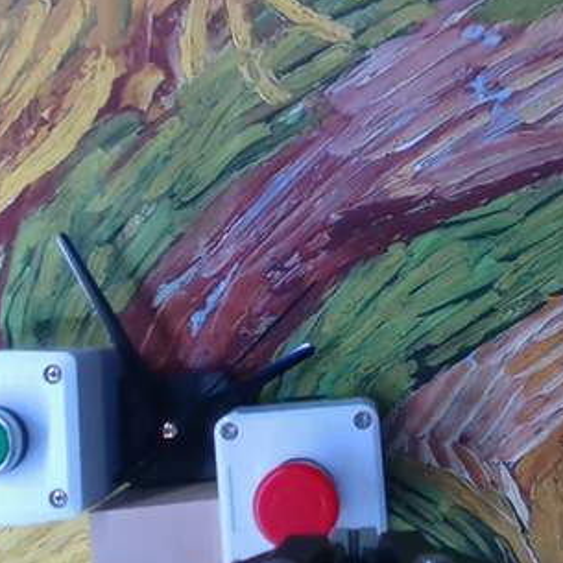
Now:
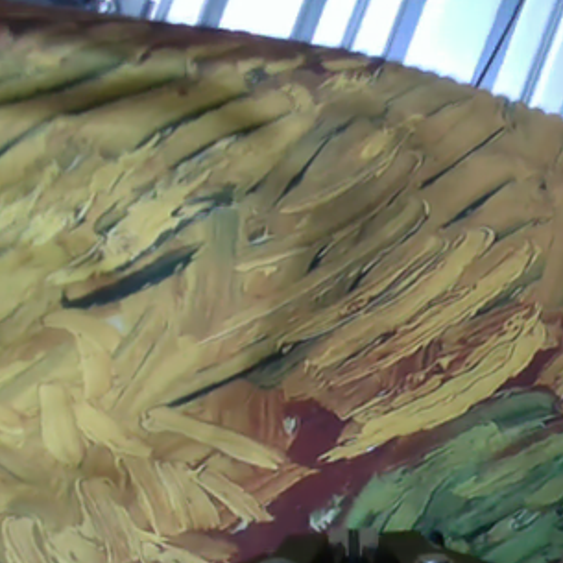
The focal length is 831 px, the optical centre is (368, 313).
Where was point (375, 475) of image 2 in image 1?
[23, 219]
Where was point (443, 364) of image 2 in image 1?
[45, 116]
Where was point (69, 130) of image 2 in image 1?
out of view
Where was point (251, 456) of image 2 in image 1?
out of view
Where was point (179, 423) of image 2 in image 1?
out of view
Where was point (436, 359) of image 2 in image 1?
[38, 114]
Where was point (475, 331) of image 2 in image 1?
[60, 82]
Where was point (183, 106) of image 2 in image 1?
out of view
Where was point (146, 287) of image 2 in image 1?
out of view
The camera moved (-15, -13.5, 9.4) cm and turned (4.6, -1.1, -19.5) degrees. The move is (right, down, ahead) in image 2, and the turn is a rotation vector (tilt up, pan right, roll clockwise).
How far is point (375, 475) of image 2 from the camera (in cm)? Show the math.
Match in image 1: (23, 219)
Lens distortion: small
With the camera's turn undone = (23, 219) rotated by (-4.6, 1.1, 19.5) degrees = (84, 180)
Parallax in y = 180 − 475 = -295 px
Pixels from centre = 180 − 313 = -133 px
Depth = (focal length × move down − pixels from centre × move ahead) ÷ parallax = (831 × (-13.5) − (-133) × 9.4) ÷ (-295) = (-11218.5 − (-1250.2)) ÷ (-295) = -9968.3 ÷ (-295) = 33.8 cm
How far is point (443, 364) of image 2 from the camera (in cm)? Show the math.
Match in image 1: (45, 116)
Lens distortion: small
With the camera's turn undone = (45, 116) rotated by (-4.6, 1.1, 19.5) degrees = (140, 94)
Parallax in x = 140 − 443 = -303 px
Pixels from centre = 140 − 368 = -228 px
Depth = (focal length × move right − pixels from centre × move ahead) ÷ parallax = (831 × (-15) − (-228) × 9.4) ÷ (-303) = (-12465 − (-2143.2)) ÷ (-303) = -10321.8 ÷ (-303) = 34.1 cm
